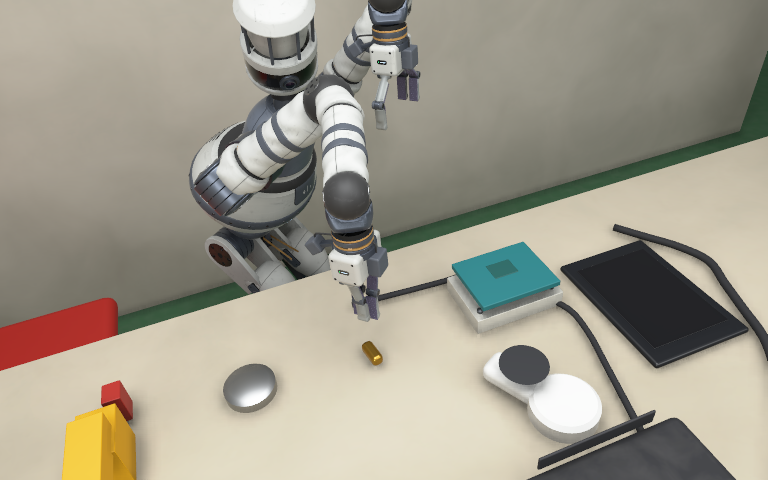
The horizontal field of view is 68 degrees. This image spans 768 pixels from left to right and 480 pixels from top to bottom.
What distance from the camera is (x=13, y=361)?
4.763 ft

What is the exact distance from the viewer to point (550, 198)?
2624 mm

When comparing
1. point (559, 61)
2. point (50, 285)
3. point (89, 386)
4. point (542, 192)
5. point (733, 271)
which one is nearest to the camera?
point (89, 386)

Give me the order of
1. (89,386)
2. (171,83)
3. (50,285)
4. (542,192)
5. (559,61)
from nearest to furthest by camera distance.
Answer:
(89,386), (171,83), (50,285), (559,61), (542,192)

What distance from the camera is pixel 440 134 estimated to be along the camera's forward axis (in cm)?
229.2

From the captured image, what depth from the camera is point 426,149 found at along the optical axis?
7.577 ft

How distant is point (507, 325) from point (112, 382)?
2.278 ft

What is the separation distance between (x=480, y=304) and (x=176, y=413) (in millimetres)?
558

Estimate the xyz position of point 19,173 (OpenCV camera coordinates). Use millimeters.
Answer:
(-1163, -212, 1803)

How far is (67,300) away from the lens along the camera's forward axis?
2.122m

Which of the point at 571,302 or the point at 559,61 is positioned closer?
the point at 571,302

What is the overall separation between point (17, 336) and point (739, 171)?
1908 millimetres

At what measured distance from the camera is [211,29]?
176.1 cm

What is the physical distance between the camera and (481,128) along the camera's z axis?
2.347m

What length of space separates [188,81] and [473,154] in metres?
1.180

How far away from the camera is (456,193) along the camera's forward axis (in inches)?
98.50

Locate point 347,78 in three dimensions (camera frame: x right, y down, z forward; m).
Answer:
(-0.087, -0.387, 1.352)

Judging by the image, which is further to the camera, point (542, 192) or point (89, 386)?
point (542, 192)

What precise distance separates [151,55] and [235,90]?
0.276m

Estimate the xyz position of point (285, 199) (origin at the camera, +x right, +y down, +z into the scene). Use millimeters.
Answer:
(-228, -94, 1309)

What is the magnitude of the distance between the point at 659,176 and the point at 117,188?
1.689 meters

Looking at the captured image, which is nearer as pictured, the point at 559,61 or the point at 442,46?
the point at 442,46

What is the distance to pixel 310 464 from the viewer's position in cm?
86.8
